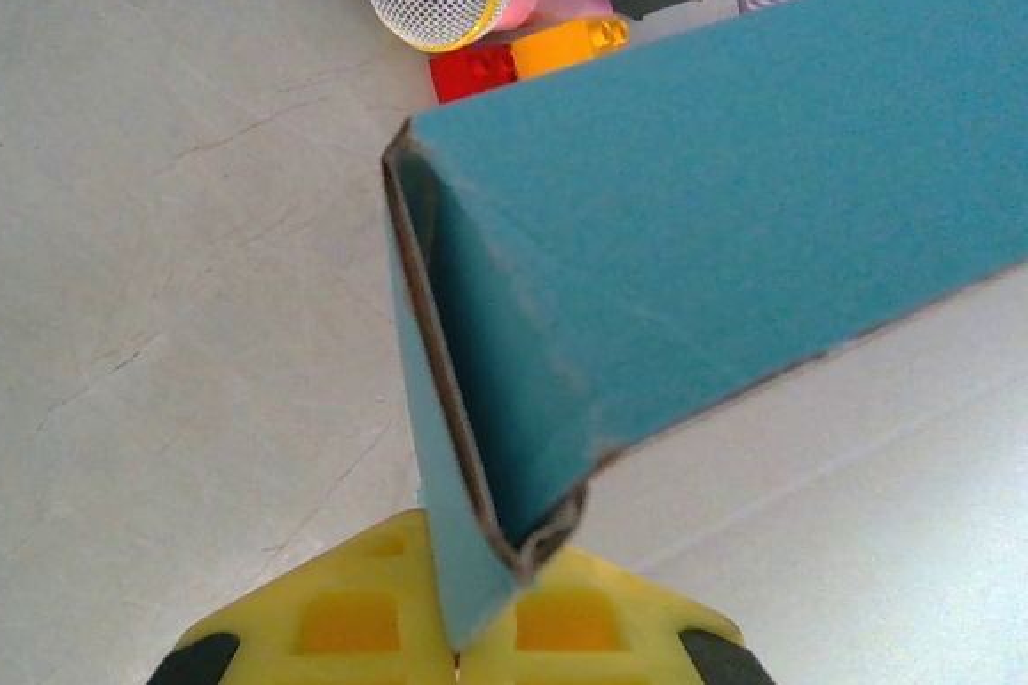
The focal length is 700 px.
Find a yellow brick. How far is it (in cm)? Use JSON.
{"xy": [576, 41], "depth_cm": 28.4}
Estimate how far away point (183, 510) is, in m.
0.202
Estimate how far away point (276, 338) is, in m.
0.229
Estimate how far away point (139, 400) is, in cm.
19.4
